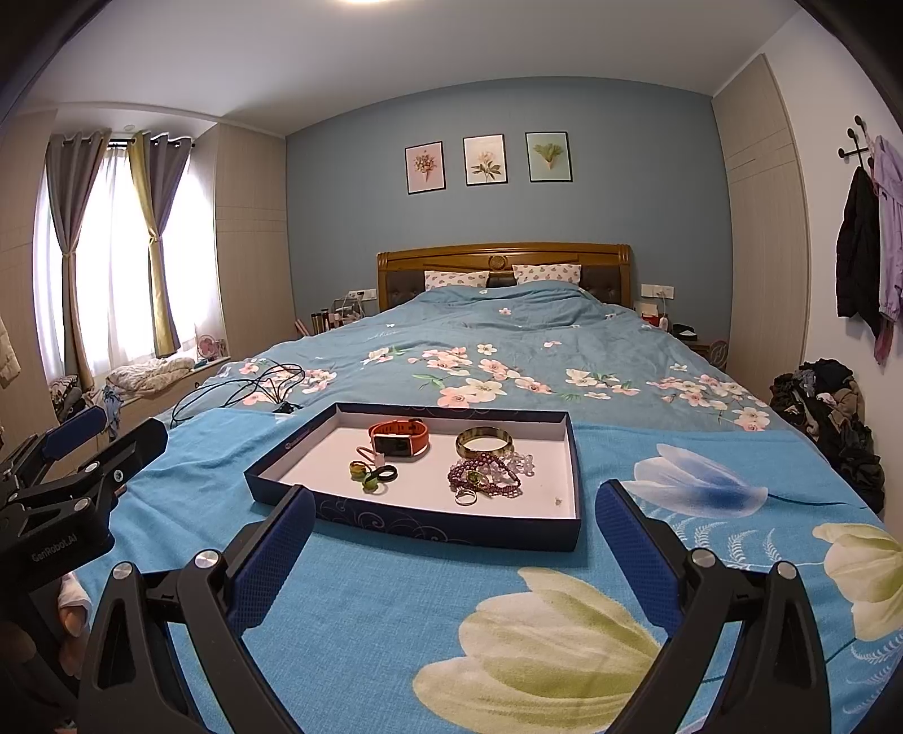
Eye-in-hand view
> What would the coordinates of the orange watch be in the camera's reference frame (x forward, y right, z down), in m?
[0.361, -0.056, 0.050]
